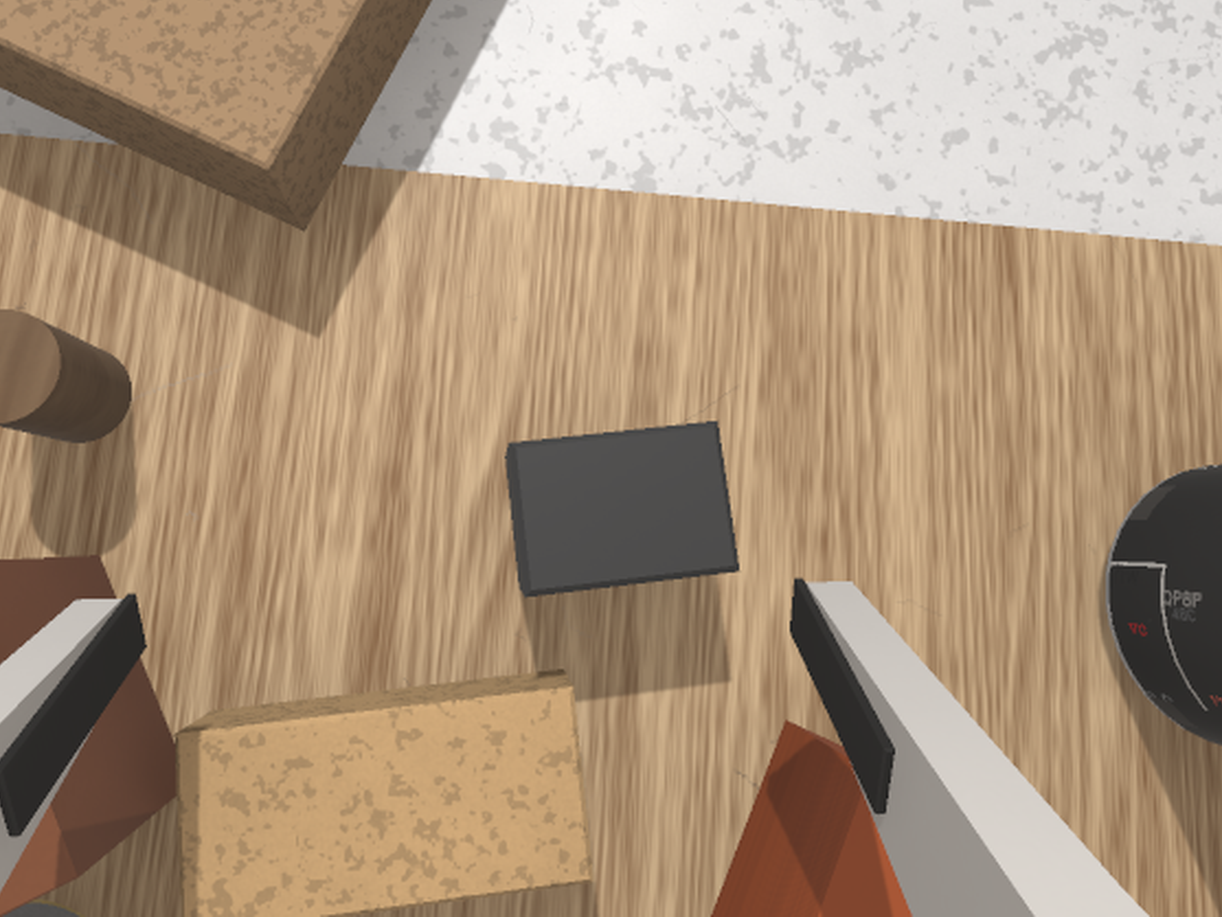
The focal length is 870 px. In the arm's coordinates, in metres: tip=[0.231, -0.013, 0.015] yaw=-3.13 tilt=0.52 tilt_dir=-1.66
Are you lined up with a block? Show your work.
Block: at (619, 507)
Spot straight below the gripper: (472, 592)
Offset right in the picture ≈ 0.024 m
Offset up in the picture ≈ 0.014 m
Picture right, in the arm's axes = (cos(yaw), sin(yaw)) = (cos(-3.13), sin(-3.13)) = (-1.000, -0.012)
Picture up, in the arm's axes = (-sin(yaw), cos(yaw)) = (0.012, -1.000)
Move = offset right × picture right + offset up × picture up = 0.024 × (-1.000, -0.012) + 0.014 × (0.012, -1.000) = (-0.024, -0.014) m
New position = tip + move = (0.231, -0.013) + (-0.024, -0.014) = (0.207, -0.027) m
Distance to move = √((-0.024)² + (-0.014)²) = 0.028 m
Lined up (within 0.02 m)? 0.028 ≥ 0.02, so no
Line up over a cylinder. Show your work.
Cylinder: at (34, 378)
Spot straight below the gripper: (472, 592)
Offset right in the picture ≈ -0.068 m
Offset up in the picture ≈ 0.036 m
Picture right, in the arm's axes = (cos(yaw), sin(yaw)) = (cos(-3.13), sin(-3.13)) = (-1.000, -0.012)
Picture up, in the arm's axes = (-sin(yaw), cos(yaw)) = (0.012, -1.000)
Move = offset right × picture right + offset up × picture up = -0.068 × (-1.000, -0.012) + 0.036 × (0.012, -1.000) = (0.068, -0.035) m
New position = tip + move = (0.231, -0.013) + (0.068, -0.035) = (0.299, -0.048) m
Distance to move = √(0.068² + (-0.035)²) = 0.076 m
Lined up to begin with (within 0.02 m)? 0.076 ≥ 0.02, so no
